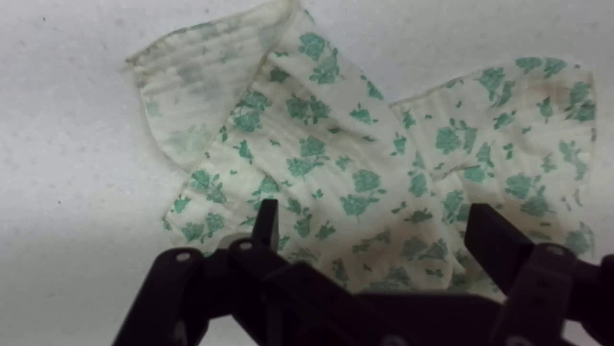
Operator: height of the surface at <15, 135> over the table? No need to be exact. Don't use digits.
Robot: zero millimetres
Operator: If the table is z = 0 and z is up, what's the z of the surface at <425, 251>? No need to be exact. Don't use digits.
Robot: thirty-three millimetres
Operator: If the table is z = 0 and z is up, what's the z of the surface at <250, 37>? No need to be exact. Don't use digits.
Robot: zero millimetres
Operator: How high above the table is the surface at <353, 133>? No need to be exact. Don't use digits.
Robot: thirty-three millimetres
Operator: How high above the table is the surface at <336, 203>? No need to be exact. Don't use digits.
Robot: twenty-nine millimetres
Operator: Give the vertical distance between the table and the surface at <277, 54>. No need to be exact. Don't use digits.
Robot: thirty-five millimetres
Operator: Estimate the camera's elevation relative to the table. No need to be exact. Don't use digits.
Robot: two hundred four millimetres
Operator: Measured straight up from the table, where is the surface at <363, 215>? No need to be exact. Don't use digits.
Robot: thirty-seven millimetres
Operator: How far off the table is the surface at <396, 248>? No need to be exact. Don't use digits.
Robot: thirty-five millimetres
